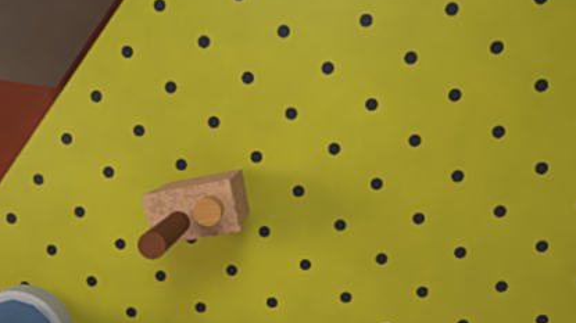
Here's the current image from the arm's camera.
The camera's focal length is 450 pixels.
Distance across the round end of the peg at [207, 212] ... 0.7 in
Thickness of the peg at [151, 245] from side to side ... 0.7 in
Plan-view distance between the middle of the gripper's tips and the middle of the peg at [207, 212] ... 1.8 in
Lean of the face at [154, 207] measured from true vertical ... 90°
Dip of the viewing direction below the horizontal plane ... 85°
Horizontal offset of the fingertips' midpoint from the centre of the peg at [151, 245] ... 2.5 in
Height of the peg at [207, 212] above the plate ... 0.6 in
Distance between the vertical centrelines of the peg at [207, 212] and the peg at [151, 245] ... 1.0 in
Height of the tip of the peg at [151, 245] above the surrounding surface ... 2.5 in
